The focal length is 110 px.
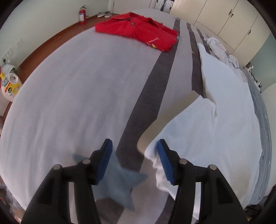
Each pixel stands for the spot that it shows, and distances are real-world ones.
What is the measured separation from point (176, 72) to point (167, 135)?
171 millimetres

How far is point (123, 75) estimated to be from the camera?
7.49 inches

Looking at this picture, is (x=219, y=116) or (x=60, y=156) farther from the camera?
(x=219, y=116)

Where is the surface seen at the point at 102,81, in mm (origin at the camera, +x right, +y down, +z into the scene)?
(-58, -57, 177)

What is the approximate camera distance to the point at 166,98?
0.633 ft

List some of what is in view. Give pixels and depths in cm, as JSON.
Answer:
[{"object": "bed", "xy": [72, 96], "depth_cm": 15.5}, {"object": "folded red garment", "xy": [138, 31], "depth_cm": 22.7}]

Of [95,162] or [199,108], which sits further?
[199,108]

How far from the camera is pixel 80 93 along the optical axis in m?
0.160

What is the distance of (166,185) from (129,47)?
293 mm

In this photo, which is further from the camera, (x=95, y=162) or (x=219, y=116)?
(x=219, y=116)

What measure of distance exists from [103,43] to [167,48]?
175mm

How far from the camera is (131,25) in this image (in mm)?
219

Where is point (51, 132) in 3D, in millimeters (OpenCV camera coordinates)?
(-132, 29, 127)

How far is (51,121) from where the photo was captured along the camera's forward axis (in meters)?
0.132

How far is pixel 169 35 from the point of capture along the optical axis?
0.256 metres

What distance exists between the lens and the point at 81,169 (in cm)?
6.5

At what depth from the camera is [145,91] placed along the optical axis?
189mm

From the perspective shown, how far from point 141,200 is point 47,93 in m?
0.241
